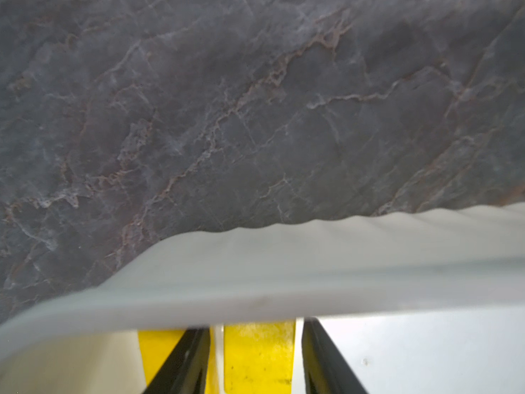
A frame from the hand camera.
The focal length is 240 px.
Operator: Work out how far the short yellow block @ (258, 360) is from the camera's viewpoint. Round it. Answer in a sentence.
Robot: The distance from the camera to the short yellow block @ (258, 360) is 11 centimeters.
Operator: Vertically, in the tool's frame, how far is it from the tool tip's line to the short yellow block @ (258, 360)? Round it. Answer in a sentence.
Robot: In end-effector coordinates, the vertical delta from the gripper's pointing axis to the short yellow block @ (258, 360) is 2 centimeters down.
